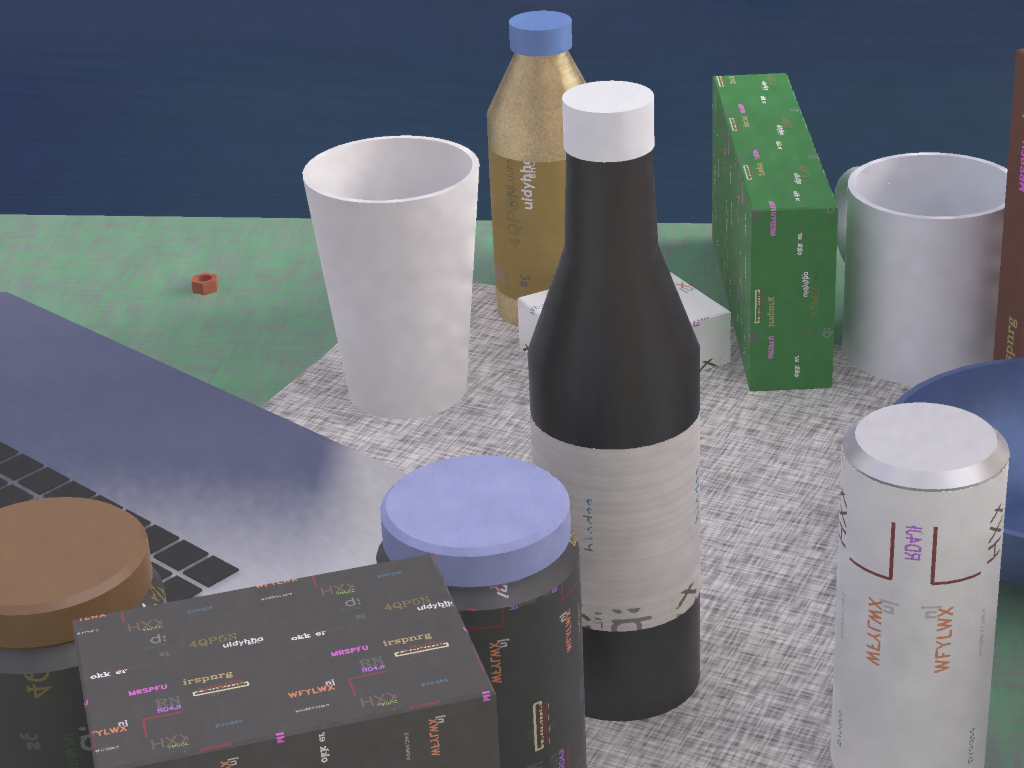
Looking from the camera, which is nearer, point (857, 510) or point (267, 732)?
point (267, 732)

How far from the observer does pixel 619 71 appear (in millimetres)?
1300

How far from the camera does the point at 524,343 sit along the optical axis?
1.021m

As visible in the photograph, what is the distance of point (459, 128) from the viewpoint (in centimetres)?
133.2

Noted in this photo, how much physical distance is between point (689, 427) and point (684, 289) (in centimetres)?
30.3

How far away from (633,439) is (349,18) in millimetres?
667

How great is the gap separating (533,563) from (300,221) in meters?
0.577

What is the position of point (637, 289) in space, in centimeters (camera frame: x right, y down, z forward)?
(4.2, -3.2, 69.2)

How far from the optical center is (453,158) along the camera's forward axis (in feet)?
3.162

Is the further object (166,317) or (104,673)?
(166,317)

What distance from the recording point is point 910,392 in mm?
875

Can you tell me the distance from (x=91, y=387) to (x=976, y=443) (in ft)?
1.561

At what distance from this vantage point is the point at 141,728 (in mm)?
496

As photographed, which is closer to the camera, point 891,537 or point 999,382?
point 891,537

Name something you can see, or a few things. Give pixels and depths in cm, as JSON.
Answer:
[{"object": "mug", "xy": [920, 263], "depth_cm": 94.7}, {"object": "bottle", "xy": [622, 412], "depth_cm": 69.9}]

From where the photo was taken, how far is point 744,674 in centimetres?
78.2

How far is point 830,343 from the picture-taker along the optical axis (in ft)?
3.170

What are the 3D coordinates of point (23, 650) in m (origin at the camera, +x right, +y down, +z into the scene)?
(-0.137, 0.075, 0.583)
